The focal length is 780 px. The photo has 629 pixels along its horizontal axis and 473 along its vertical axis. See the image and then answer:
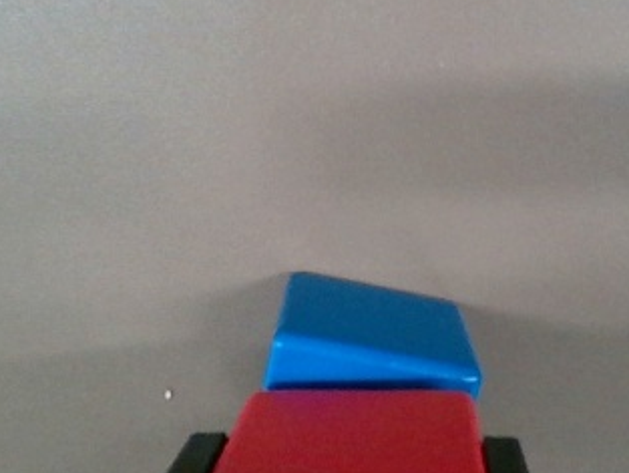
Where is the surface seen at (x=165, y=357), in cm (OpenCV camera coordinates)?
(-4.2, 3.4, 23.1)

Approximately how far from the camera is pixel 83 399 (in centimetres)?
23.6

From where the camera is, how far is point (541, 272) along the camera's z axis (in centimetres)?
21.7

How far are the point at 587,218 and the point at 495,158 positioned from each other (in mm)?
32

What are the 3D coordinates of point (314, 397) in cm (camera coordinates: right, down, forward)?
(0.0, 3.4, 16.9)

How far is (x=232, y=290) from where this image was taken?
0.225 metres

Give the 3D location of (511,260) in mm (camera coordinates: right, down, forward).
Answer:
(56, 7, 217)

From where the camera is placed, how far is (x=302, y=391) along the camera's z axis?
17.2 centimetres

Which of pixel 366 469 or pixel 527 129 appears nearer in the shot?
pixel 366 469

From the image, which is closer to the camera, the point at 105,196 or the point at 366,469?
the point at 366,469

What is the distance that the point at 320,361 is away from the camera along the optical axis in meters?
0.180

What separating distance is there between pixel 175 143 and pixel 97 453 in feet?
0.314

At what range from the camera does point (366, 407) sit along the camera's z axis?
16.3cm

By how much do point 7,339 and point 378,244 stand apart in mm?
108

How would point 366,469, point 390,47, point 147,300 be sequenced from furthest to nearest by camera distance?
point 147,300, point 390,47, point 366,469

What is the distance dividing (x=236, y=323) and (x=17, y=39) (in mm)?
95

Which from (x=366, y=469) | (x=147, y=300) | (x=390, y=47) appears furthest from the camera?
(x=147, y=300)

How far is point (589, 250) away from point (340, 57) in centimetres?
8.9

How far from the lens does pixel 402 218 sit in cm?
21.6

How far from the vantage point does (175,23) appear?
20.7 cm

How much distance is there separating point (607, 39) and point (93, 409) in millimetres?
179

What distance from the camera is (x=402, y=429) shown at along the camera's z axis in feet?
0.506
